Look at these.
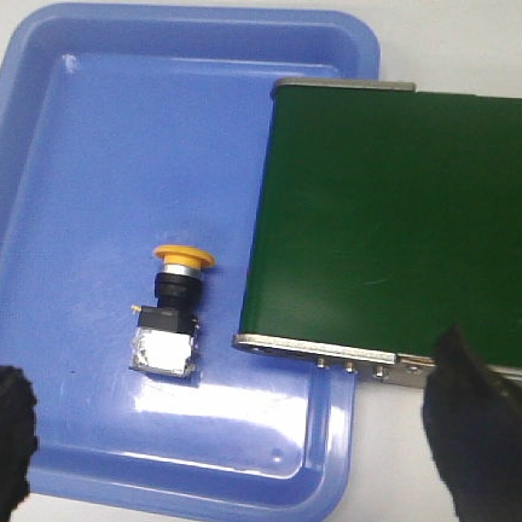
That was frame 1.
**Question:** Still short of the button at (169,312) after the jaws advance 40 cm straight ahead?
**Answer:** Nope.

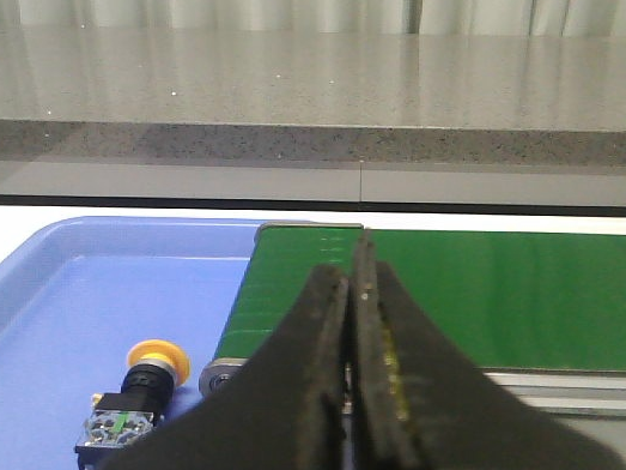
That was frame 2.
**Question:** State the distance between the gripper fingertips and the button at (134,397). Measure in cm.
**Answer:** 26.5 cm in a straight line.

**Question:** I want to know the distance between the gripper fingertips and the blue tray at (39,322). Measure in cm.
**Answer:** Around 39.0 cm to the blue tray at (39,322).

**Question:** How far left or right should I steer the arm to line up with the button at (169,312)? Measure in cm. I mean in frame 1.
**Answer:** Maybe 3.0 cm left.

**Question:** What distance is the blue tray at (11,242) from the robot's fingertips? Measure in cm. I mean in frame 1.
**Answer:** 32.2 cm in a straight line.

